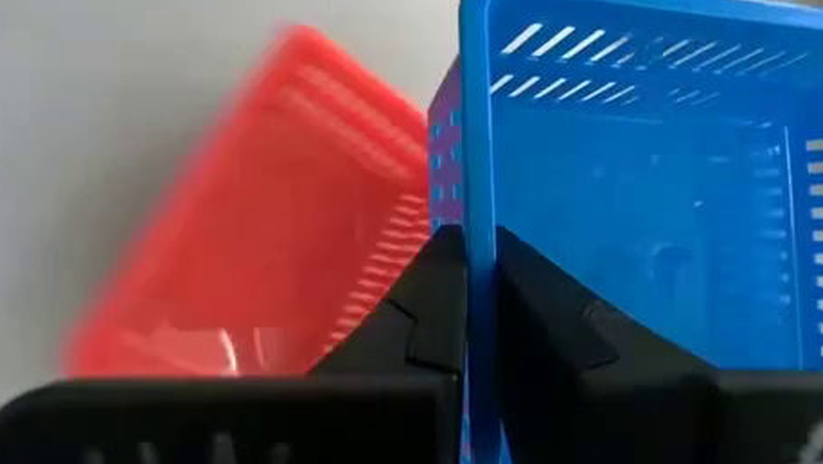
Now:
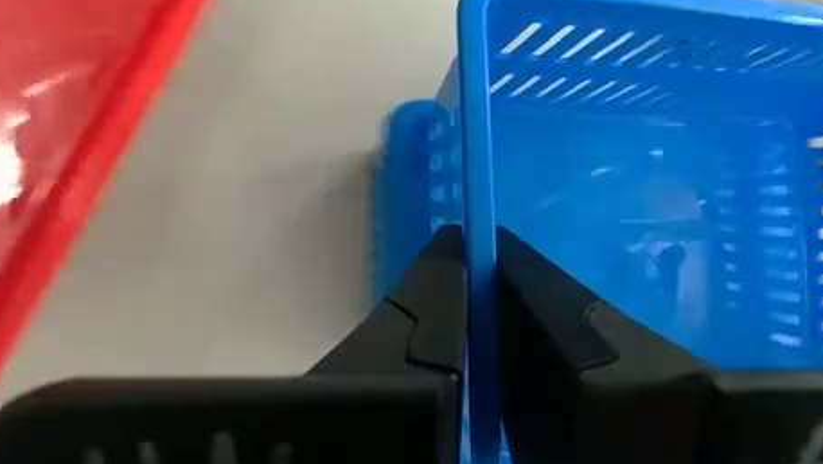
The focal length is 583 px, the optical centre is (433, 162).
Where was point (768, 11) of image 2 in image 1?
moved
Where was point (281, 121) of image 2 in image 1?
hidden
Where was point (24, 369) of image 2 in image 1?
hidden
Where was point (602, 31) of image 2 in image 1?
moved
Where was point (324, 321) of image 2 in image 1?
hidden
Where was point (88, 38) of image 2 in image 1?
[376, 228]
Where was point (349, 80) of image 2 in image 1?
hidden
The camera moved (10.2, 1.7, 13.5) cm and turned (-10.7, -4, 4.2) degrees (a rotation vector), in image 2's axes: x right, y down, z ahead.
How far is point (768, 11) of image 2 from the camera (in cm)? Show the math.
In image 1: it moved, so can't triangulate
Estimated depth ≈ 11.9 cm
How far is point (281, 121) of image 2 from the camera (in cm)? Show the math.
In image 1: hidden, so can't triangulate
Estimated depth ≈ 21.4 cm
